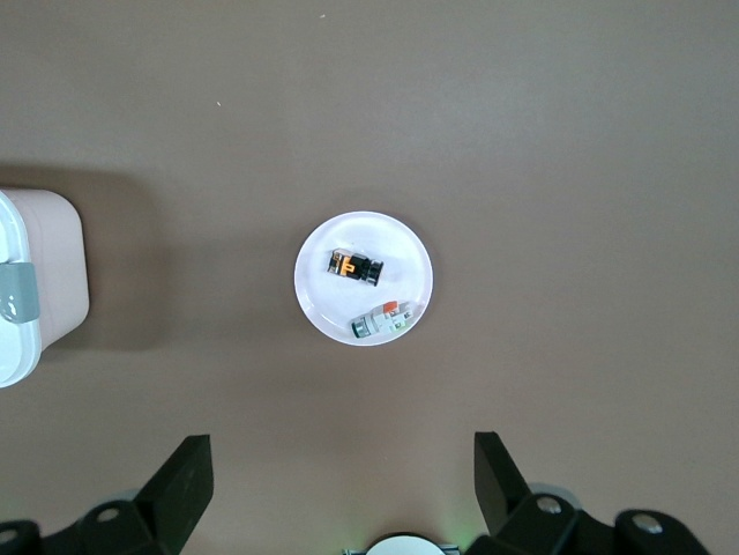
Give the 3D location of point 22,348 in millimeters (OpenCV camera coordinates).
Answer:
(-385, 76, 487)

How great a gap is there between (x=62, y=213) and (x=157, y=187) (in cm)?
11.7

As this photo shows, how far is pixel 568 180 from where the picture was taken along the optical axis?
0.57 metres

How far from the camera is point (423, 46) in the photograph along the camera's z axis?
21.26 inches

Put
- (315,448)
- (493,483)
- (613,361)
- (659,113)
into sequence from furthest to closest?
(315,448)
(613,361)
(659,113)
(493,483)

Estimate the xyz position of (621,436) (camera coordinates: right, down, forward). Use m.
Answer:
(0.371, 0.233, 0.659)

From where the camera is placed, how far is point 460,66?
0.54 metres

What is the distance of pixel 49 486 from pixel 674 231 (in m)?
1.01

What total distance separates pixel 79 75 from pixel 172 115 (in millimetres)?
126

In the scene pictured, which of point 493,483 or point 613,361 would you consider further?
point 613,361

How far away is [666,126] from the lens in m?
0.55

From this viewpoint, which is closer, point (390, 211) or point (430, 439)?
point (390, 211)

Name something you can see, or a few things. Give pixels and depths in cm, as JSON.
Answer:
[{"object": "white plate", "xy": [318, 296], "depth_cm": 61.7}]

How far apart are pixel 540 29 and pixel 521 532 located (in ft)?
1.93

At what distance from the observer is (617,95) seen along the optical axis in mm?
546

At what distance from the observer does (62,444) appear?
2.281ft

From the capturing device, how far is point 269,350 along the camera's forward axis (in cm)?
64.5

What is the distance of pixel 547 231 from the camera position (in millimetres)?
589
